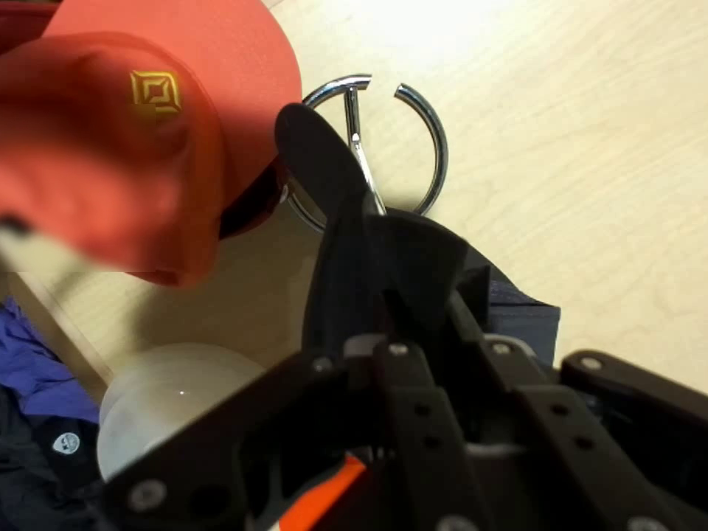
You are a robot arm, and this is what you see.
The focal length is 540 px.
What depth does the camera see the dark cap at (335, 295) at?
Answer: 7.3 in.
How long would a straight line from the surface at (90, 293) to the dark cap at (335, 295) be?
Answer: 14.7 in.
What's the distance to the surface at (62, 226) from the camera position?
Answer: 13.3 in.
